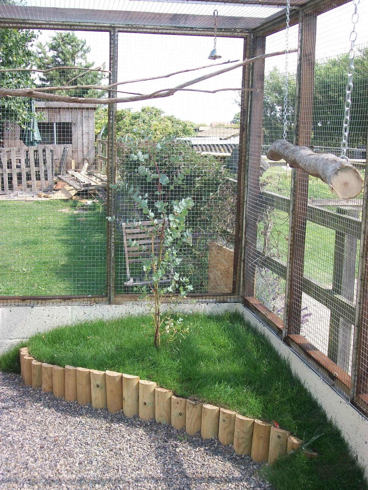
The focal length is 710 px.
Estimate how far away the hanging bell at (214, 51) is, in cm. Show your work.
Edges: (217, 10), (211, 59)
Real size ≈ 28.1 cm
Size in pixels = √((217 − 211)² + (59 − 10)²) = 49 px
Distance = focal length × real size / size in pixels = 710 × 28.1 / 49 = 407.2 cm
